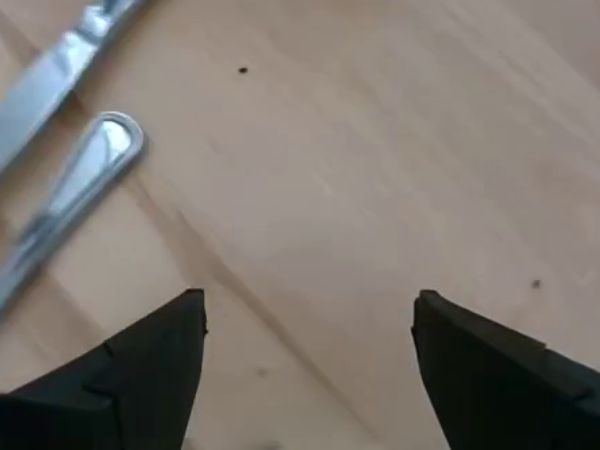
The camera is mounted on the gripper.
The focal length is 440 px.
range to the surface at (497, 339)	8.0 cm
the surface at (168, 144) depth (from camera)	15.3 cm
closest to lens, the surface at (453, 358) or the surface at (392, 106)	the surface at (453, 358)
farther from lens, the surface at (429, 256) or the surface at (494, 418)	the surface at (429, 256)
